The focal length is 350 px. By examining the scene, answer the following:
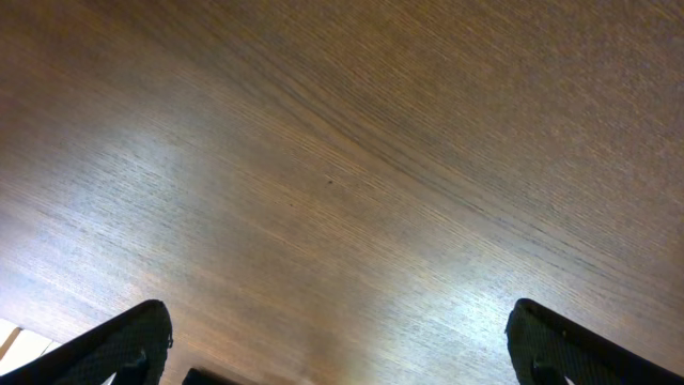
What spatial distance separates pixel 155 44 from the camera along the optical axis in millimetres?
241

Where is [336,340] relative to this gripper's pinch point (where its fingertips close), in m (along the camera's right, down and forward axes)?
(-0.006, 0.114, 0.252)

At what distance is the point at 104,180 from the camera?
0.967 feet

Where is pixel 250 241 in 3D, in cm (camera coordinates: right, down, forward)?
(-8.1, 4.2, 30.5)

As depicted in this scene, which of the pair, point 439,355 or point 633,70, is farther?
point 439,355

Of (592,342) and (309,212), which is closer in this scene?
(592,342)

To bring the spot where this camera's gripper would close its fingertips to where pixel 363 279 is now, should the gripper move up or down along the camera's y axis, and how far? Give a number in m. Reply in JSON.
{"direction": "down", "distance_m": 0.043}

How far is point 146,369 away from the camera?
0.09 meters

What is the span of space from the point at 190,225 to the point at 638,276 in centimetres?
37.7

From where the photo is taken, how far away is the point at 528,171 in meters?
0.25

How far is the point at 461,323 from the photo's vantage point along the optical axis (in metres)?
0.32

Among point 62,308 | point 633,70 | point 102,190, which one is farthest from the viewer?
point 62,308

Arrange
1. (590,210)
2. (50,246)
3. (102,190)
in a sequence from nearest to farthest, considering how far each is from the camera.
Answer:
(590,210), (102,190), (50,246)

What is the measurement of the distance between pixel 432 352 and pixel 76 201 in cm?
36.0

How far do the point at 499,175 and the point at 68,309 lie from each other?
45.2 cm

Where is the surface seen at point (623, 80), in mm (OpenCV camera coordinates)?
(179, -72, 219)

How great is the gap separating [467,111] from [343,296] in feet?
0.63

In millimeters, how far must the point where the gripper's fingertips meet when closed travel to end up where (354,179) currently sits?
179

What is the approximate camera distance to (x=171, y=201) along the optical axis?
0.972 feet

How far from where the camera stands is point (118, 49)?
0.806 feet

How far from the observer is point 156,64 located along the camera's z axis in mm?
248

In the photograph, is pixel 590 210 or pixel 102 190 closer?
pixel 590 210

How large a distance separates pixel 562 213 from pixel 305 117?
8.16 inches

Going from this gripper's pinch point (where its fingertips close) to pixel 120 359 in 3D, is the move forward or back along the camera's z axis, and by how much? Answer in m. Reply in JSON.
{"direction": "back", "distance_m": 0.021}

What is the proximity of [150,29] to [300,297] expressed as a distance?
24.9 cm

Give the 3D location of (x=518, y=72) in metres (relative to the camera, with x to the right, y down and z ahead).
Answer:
(0.114, -0.079, 0.224)

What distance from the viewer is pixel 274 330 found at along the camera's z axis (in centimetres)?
35.1
